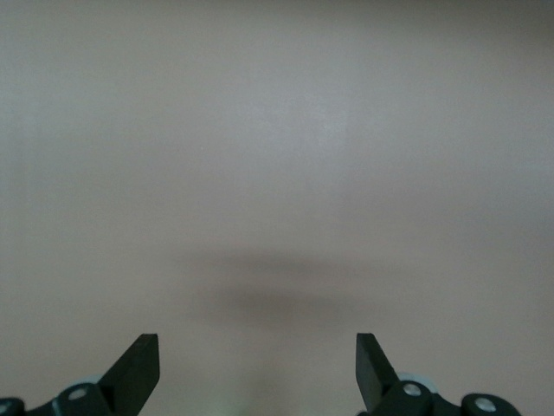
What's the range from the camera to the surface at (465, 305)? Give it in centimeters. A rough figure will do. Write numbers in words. sixty-four centimetres
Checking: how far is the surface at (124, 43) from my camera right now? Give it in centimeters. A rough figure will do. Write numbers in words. sixty-two centimetres
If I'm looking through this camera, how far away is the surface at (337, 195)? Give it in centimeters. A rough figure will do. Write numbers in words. sixty-three centimetres
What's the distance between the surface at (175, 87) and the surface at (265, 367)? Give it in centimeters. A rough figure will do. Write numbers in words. fifty-eight centimetres
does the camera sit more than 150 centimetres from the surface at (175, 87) no
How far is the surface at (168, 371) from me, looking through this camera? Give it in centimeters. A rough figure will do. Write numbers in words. seventy centimetres
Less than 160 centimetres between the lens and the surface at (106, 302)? yes
